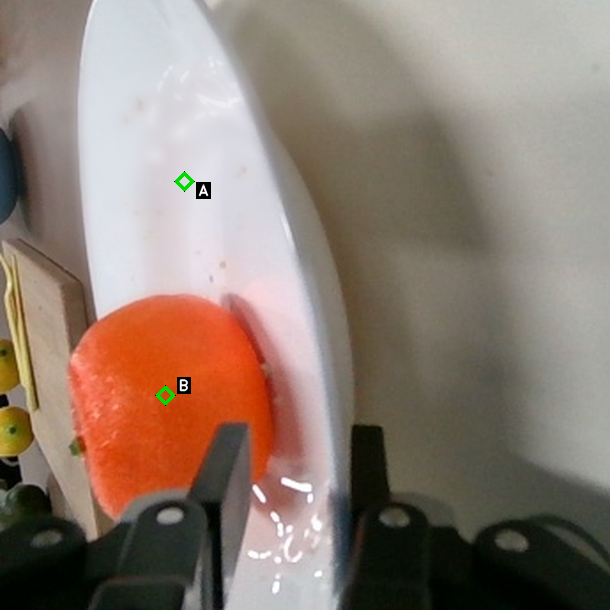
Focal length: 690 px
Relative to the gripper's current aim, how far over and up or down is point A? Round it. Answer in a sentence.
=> The in-plane displacement between the gripper axis and point A amounts to 5 centimetres to the left and 6 centimetres up.
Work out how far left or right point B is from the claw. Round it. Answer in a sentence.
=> I need to move sideways to line up with point B, and the move is 4 centimetres to the left.
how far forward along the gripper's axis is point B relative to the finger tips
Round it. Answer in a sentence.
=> Only counting the approach direction, point B is forward of the fingertip plane by 3 centimetres.
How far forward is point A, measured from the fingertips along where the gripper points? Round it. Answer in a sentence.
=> To be level with point A, the gripper must still advance 11 centimetres.
